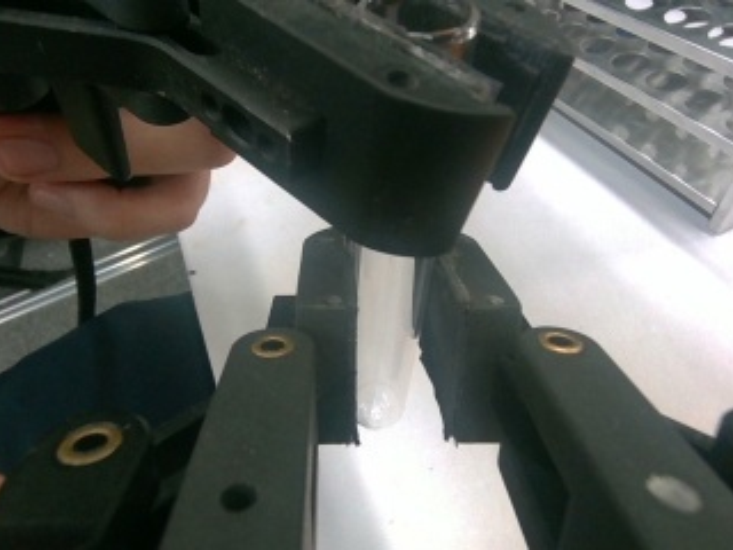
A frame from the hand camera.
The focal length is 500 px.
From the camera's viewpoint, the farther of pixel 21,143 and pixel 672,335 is pixel 672,335.
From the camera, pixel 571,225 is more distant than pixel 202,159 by 11.2 cm.
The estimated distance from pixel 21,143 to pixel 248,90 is 9.4 cm.
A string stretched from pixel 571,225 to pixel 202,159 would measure 18.8 cm.
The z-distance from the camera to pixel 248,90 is 7.1 cm.
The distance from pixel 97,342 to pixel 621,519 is 31.6 cm.
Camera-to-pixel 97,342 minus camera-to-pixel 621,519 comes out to 25.3 cm.
